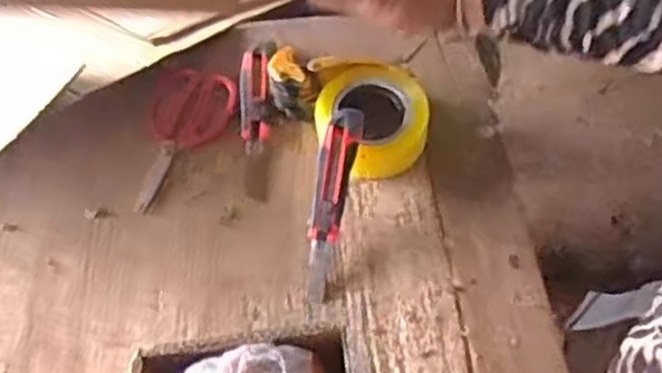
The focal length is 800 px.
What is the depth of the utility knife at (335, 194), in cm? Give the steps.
Edge pixels: (349, 107), (309, 300)
Real span across the line of sight ≈ 20.6 cm
Apparent span = √((349 - 309)² + (300 - 107)²) = 197 px
Depth = focal length × real span / apparent span = 800 × 20.6 / 197 = 83.7 cm
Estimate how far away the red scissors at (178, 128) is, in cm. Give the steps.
Edge pixels: (238, 99), (134, 205)
Real span across the line of sight ≈ 17.1 cm
Apparent span = √((238 - 134)² + (205 - 99)²) = 148 px
Depth = focal length × real span / apparent span = 800 × 17.1 / 148 = 92.4 cm
